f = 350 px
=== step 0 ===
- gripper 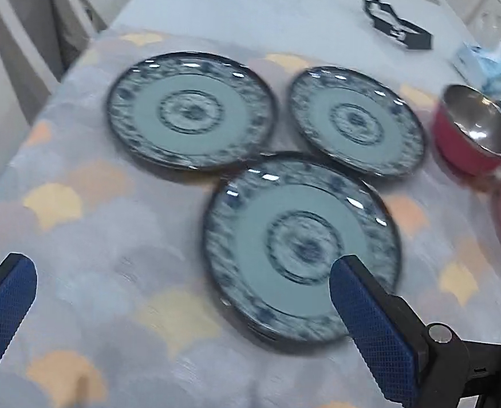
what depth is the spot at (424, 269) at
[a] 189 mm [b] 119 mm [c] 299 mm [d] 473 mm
c
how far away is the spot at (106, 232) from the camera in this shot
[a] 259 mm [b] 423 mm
a
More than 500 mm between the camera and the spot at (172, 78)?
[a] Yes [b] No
b
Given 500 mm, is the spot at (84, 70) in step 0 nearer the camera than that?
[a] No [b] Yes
b
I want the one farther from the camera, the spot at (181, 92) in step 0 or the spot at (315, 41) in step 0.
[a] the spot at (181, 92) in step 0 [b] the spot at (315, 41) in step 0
b
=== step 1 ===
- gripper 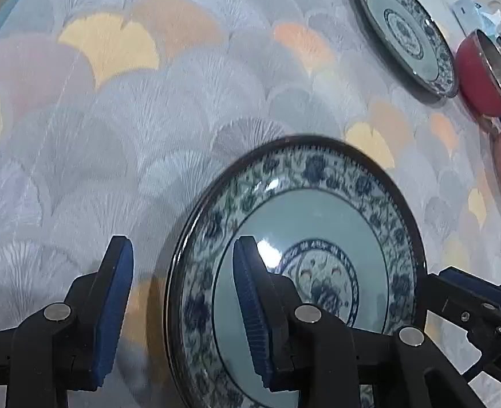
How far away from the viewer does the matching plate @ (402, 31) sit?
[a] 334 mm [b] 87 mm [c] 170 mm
a
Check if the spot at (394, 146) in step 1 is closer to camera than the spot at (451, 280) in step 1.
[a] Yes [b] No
b
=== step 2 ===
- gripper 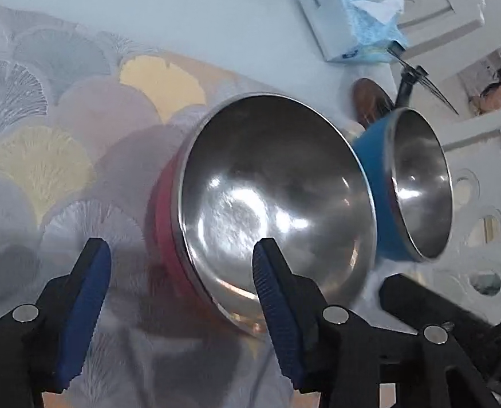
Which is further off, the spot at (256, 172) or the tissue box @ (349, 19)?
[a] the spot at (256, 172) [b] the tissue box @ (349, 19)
b
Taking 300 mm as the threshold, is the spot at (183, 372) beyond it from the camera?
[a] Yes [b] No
b
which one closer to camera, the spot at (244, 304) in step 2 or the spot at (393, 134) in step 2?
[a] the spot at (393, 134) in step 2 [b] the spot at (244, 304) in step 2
b
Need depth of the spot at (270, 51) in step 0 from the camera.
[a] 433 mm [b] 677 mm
a
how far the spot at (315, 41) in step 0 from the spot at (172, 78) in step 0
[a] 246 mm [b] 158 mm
a
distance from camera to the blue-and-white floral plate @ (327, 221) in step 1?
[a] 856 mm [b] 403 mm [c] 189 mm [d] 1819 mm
c
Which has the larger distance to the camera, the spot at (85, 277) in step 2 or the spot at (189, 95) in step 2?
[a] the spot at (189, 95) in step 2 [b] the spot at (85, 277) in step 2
a
